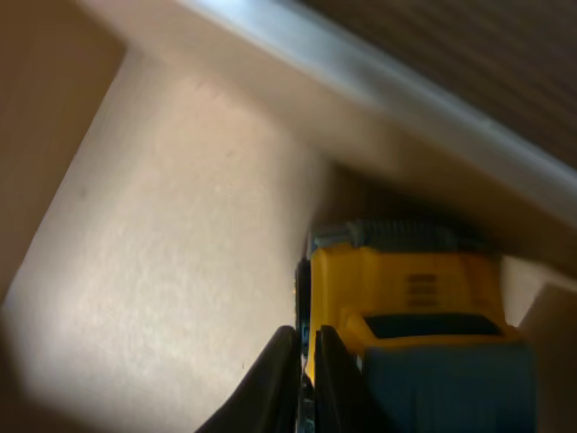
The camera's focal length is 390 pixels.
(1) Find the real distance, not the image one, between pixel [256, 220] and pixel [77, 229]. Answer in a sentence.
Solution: The distance from pixel [256, 220] to pixel [77, 229] is 6.6 cm.
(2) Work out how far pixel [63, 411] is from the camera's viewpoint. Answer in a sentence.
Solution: Pixel [63, 411] is at a depth of 15.4 cm.
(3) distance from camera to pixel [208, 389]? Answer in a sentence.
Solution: In camera coordinates, pixel [208, 389] has a depth of 15.4 cm.
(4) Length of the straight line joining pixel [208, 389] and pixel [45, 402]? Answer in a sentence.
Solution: In the real scene, pixel [208, 389] and pixel [45, 402] are separated by 6.3 cm, point to point.
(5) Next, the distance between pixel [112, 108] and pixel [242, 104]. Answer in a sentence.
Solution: Pixel [112, 108] and pixel [242, 104] sit about 4.8 cm from each other.
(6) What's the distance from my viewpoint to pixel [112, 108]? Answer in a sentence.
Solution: Relative to the camera, pixel [112, 108] sits at a depth of 14.3 cm.
